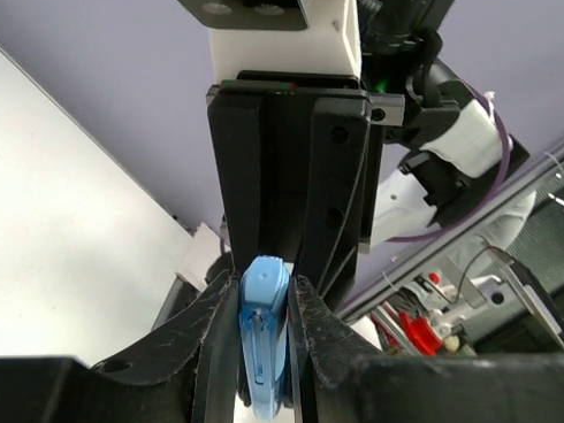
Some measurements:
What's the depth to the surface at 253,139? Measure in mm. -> ~177 mm
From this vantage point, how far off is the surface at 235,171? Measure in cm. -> ~18.4 cm
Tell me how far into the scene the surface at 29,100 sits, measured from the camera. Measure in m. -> ~0.609 m
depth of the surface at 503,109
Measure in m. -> ~0.697 m
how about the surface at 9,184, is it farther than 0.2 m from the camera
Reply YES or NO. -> YES
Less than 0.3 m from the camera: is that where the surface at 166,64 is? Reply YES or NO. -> NO
